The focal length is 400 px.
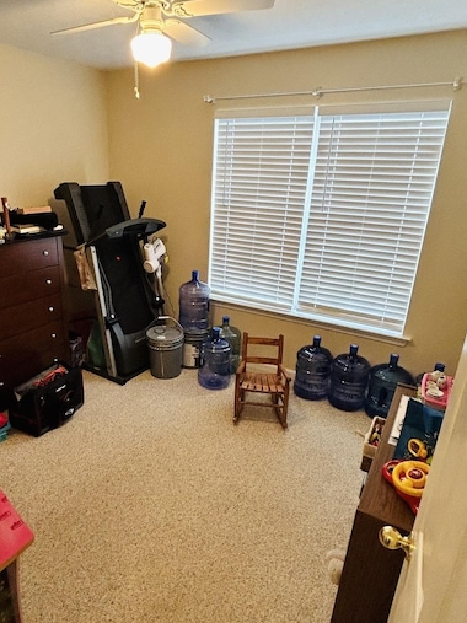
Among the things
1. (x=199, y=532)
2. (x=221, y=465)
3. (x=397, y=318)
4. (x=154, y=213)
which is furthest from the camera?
(x=154, y=213)

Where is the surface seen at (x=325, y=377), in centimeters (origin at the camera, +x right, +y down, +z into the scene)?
(65, 49, 307)

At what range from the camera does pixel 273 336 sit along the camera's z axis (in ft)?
11.0

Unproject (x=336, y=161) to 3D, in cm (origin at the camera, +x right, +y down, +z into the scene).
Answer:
(66, -100, 282)

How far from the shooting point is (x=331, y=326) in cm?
311

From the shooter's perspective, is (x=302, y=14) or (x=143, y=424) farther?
(x=143, y=424)

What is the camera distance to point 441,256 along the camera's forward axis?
2.68m

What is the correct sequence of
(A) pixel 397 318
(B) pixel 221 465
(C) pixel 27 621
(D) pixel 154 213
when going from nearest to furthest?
(C) pixel 27 621
(B) pixel 221 465
(A) pixel 397 318
(D) pixel 154 213

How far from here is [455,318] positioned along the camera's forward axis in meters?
2.73

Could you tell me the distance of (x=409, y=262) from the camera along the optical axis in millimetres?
2779

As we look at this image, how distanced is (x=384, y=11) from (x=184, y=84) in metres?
1.50

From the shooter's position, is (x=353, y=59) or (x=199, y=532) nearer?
(x=199, y=532)

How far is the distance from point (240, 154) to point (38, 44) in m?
1.53

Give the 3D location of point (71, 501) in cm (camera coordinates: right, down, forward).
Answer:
(-83, 96, 194)

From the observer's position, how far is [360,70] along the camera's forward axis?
2600 millimetres

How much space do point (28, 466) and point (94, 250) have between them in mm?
1537

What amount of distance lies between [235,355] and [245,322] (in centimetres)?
29

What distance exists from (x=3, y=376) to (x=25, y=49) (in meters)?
2.24

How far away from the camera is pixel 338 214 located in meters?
2.91

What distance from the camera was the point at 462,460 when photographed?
68cm

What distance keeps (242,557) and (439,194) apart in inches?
90.1

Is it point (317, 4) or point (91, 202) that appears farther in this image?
point (91, 202)

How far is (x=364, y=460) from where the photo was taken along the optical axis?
1.70 meters
